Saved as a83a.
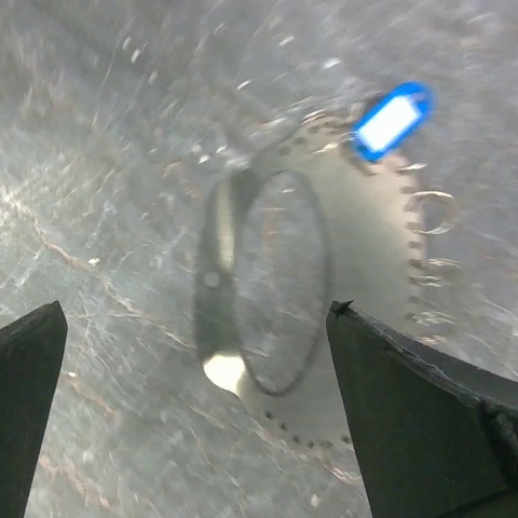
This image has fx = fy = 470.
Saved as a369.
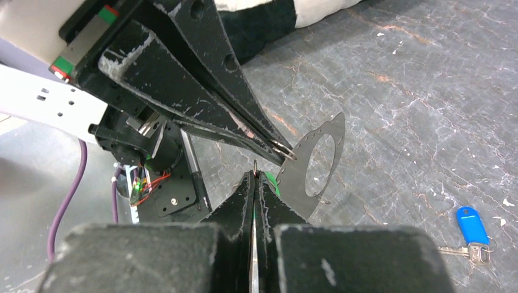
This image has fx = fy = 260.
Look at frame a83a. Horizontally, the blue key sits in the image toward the right.
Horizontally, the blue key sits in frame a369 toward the right.
